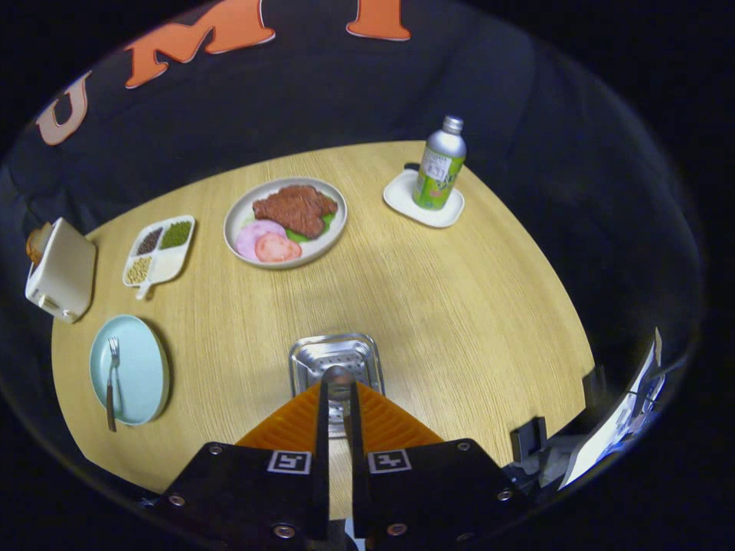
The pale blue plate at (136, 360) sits 23.4 cm from the camera.
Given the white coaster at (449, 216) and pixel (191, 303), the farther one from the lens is the white coaster at (449, 216).
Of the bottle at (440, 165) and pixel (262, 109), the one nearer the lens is the bottle at (440, 165).
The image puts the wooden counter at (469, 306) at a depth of 32.3 cm.
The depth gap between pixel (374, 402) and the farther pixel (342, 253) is 24.8 cm.
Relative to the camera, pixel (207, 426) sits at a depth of 21.7 cm.
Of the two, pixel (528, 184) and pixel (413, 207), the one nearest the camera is pixel (413, 207).
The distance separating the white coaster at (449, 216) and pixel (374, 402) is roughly 38.0 cm.
